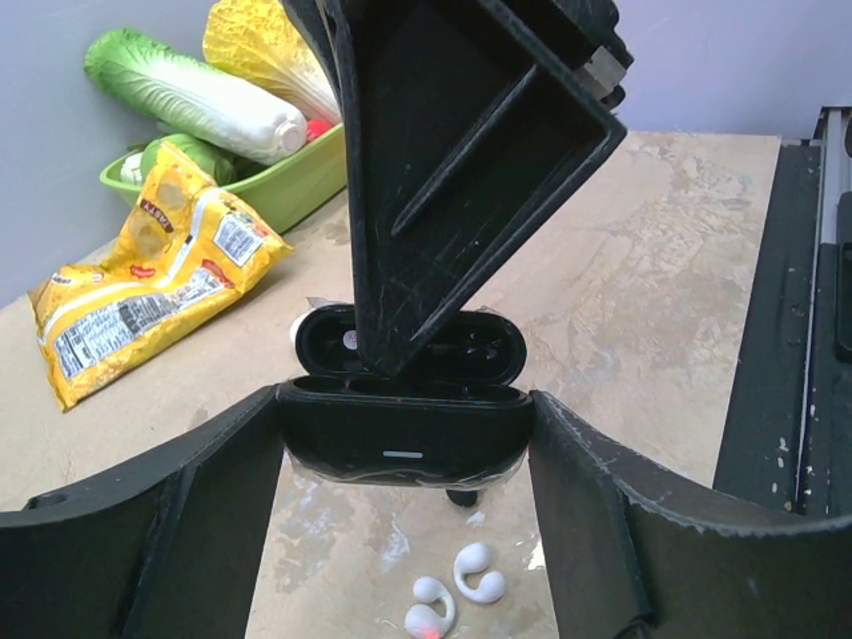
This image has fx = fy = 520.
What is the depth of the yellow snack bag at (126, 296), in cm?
44.3
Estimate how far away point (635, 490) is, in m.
0.081
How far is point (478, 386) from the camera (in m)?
0.142
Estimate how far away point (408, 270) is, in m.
0.125
